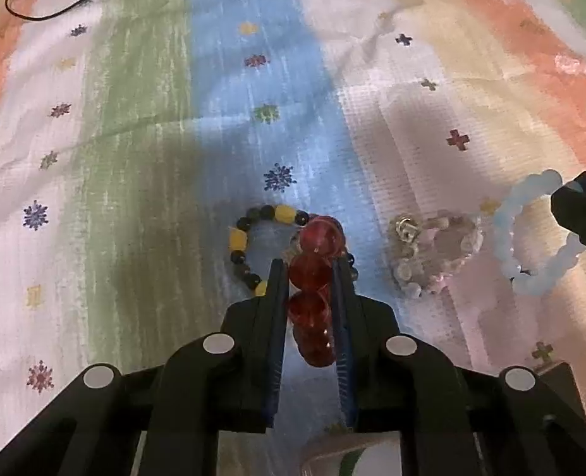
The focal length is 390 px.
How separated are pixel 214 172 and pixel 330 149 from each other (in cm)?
8.5

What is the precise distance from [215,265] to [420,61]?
0.803 ft

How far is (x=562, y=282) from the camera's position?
0.23m

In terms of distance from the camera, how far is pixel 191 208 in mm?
259

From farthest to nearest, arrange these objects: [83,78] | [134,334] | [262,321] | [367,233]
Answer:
1. [83,78]
2. [367,233]
3. [134,334]
4. [262,321]

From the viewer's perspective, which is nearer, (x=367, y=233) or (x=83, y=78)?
(x=367, y=233)

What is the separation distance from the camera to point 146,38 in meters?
0.32

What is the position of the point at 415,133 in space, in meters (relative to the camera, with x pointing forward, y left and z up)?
(0.277, -0.093, 0.078)

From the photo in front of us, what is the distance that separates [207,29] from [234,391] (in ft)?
1.15

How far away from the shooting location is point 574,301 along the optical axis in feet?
0.74

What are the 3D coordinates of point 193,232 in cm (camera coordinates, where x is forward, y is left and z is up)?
(25.2, 6.6, 0.3)

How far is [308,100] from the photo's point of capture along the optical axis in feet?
0.96

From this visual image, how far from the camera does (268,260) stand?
247 millimetres

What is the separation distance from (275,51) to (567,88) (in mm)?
297

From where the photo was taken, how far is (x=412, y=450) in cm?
5.4

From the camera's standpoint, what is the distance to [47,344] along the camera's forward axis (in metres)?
0.21

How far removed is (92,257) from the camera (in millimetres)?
239

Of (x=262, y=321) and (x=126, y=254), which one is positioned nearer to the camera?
(x=262, y=321)

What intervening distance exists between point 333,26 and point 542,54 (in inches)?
9.09

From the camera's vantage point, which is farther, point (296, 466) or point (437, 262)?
point (437, 262)

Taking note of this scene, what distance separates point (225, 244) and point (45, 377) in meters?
0.16

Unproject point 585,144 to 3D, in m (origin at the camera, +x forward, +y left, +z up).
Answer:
(0.276, -0.269, 0.075)

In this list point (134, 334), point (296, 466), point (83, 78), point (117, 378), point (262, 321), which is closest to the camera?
point (117, 378)
